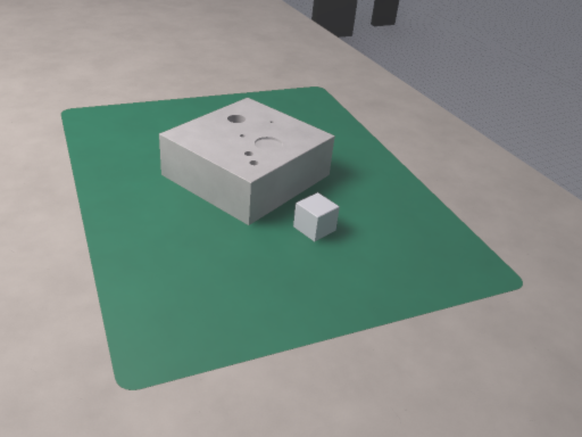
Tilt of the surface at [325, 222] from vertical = 0°
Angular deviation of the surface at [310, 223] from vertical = 1°
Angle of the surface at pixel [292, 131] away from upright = 90°
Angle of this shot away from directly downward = 54°
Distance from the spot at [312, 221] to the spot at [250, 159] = 0.095m
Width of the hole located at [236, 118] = 0.022m
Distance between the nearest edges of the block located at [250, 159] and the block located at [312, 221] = 0.035m
